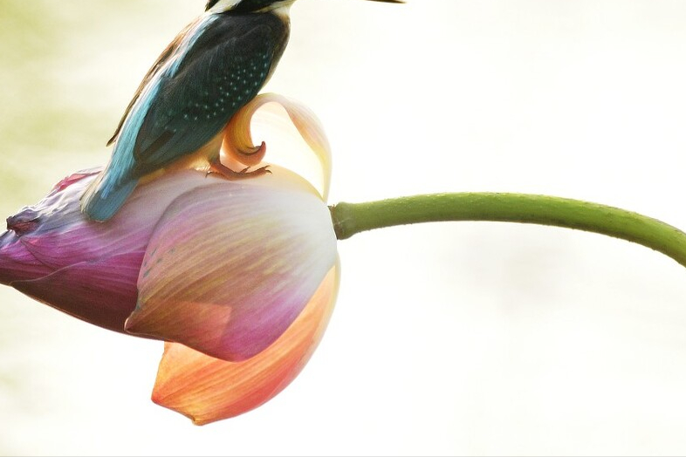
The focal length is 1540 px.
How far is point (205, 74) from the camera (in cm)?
48.5
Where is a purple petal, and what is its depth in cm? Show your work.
Pixel: (91, 289)
Endpoints: (13, 287), (136, 289)
Size in pixels = √((136 − 13)² + (289 − 287)²) = 123 px
True size ≈ 3.5 cm
Depth = focal length × true size / size in pixels = 1540 × 3.5 / 123 = 43.8 cm
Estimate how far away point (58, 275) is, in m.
0.439
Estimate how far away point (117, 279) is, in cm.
44.2
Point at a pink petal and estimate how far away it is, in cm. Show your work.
Pixel: (234, 263)
Endpoints: (138, 332), (319, 199)
Size in pixels = √((319 − 138)² + (332 − 199)²) = 225 px
True size ≈ 6.6 cm
Depth = focal length × true size / size in pixels = 1540 × 6.6 / 225 = 45.2 cm
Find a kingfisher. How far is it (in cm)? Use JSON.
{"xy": [216, 69], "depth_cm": 48.6}
